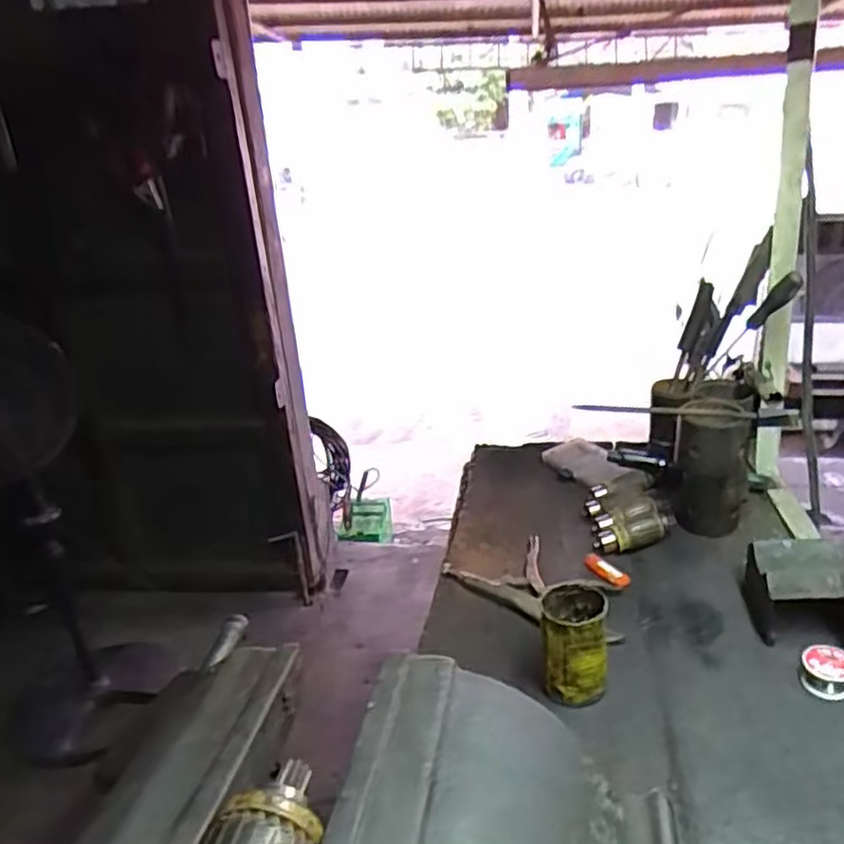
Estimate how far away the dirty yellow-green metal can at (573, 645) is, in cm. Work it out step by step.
Edges: (574, 583), (574, 707)
Real span ≈ 14.2 cm
Span in pixels = 707 − 583 = 124 px
Focal length ≈ 690 px
Distance = focal length × real span / span in pixels = 690 × 14.2 / 124 = 79.0 cm
